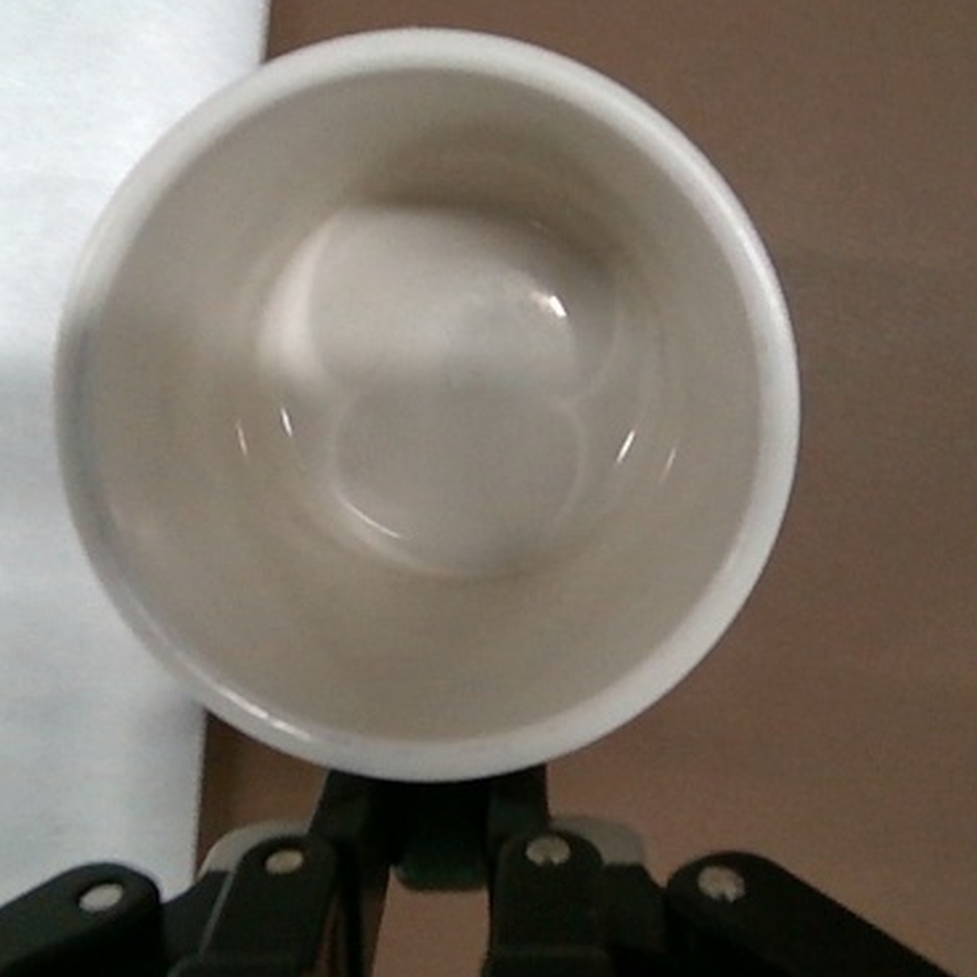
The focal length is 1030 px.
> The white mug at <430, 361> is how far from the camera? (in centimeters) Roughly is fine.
About 20 centimeters
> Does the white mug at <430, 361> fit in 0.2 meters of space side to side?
Yes
